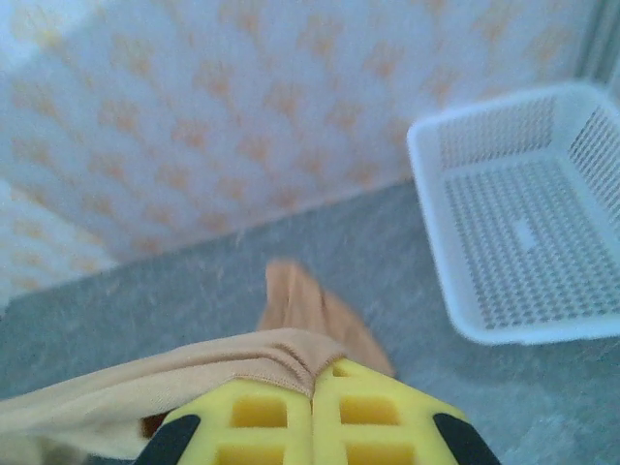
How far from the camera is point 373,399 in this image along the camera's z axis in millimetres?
71

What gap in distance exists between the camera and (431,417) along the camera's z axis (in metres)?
0.062

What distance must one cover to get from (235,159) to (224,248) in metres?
0.185

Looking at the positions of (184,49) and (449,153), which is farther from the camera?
(449,153)

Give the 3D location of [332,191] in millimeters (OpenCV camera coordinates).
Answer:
(33, -67, 673)

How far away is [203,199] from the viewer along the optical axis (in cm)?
64.6

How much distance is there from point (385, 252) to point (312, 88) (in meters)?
0.264

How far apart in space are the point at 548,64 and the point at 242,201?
1.670 feet

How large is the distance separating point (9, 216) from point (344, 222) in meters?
0.554

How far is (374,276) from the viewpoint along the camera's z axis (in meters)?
0.572

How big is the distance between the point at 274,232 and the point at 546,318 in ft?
1.412

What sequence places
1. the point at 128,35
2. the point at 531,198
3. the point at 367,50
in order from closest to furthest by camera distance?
1. the point at 128,35
2. the point at 367,50
3. the point at 531,198

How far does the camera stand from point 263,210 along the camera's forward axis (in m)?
0.688

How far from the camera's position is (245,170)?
0.607 meters

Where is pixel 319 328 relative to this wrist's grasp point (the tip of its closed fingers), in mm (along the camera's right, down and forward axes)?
(7, 108, 452)

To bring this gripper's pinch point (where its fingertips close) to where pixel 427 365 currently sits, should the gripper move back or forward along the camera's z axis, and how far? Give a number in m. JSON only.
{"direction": "forward", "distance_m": 0.387}

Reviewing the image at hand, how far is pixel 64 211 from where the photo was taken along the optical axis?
2.052 feet

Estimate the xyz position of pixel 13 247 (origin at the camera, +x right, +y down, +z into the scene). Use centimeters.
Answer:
(-54.4, 3.3, 67.8)

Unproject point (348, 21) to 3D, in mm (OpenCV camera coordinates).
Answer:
(41, -247, 447)

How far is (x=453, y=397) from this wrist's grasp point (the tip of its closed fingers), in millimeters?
430

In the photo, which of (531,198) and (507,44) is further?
(531,198)

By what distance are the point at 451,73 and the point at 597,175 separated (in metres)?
0.244

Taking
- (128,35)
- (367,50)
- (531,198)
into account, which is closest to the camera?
(128,35)

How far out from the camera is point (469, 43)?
0.487 meters

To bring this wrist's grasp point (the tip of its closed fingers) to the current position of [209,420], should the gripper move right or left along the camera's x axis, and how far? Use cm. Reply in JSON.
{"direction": "left", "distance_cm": 1.8}

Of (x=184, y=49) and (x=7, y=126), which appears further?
(x=7, y=126)

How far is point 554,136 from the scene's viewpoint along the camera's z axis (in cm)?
57.0
